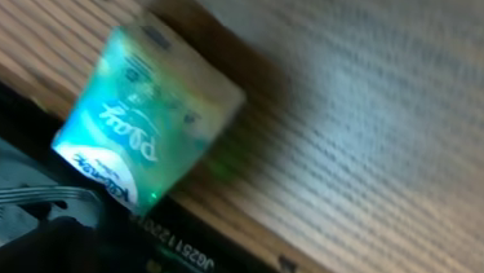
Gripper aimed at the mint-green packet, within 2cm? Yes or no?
No

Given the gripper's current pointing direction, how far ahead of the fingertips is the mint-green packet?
6.2cm

